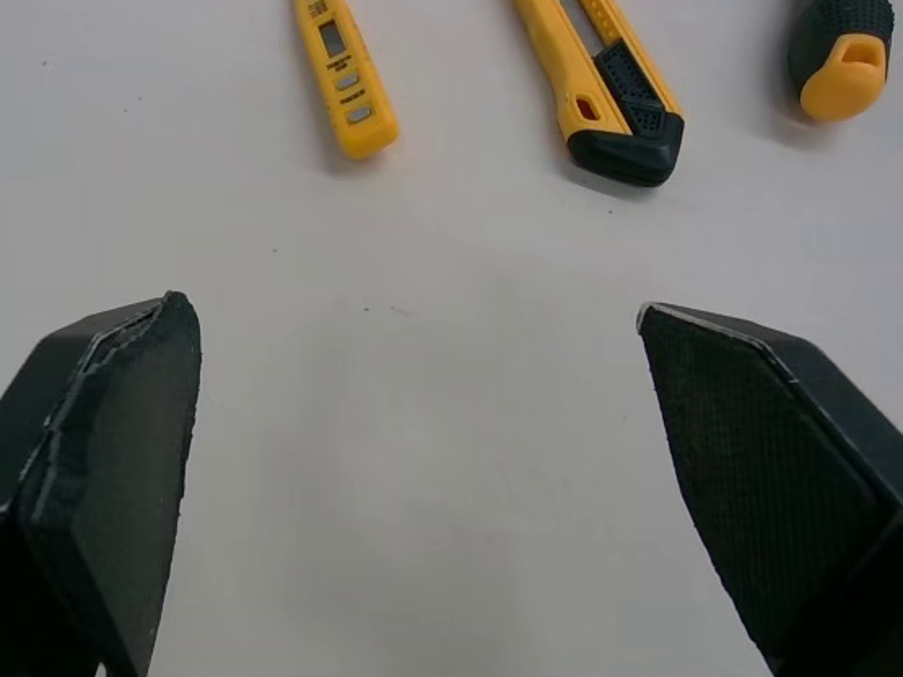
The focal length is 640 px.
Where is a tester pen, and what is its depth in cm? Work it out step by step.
Pixel: (337, 62)
Opposite edges: (312, 70), (368, 53)
Size in pixels = sqrt((368 - 312)^2 + (70 - 53)^2) = 59 px
True size ≈ 1.8 cm
Distance = focal length * true size / size in pixels = 640 * 1.8 / 59 = 19.5 cm
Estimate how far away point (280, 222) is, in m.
0.18
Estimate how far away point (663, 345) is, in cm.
9.4
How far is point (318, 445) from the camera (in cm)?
14.4
